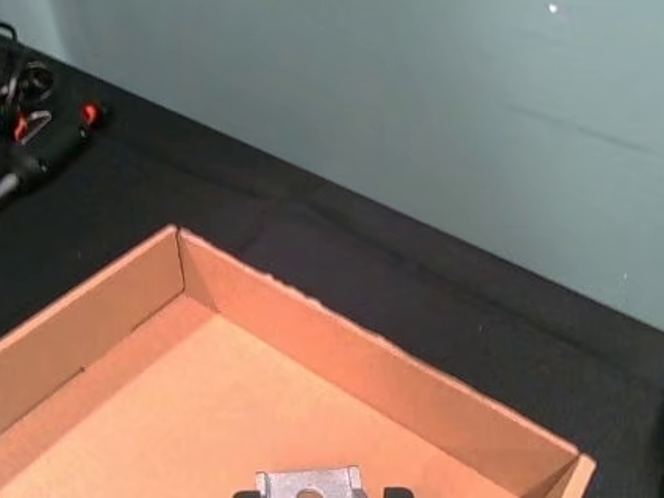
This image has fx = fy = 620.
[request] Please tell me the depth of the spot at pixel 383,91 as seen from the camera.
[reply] Approx. 0.673 m.
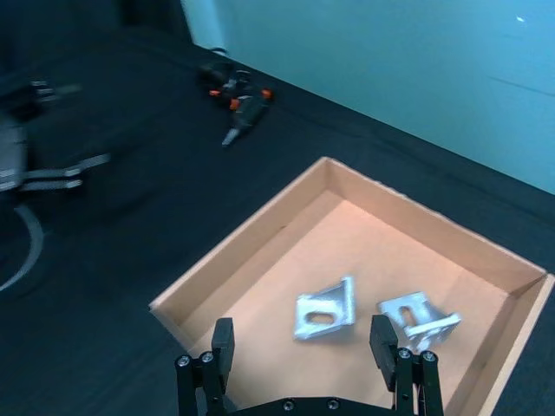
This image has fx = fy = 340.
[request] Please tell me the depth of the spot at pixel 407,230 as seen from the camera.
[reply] Approx. 0.307 m.
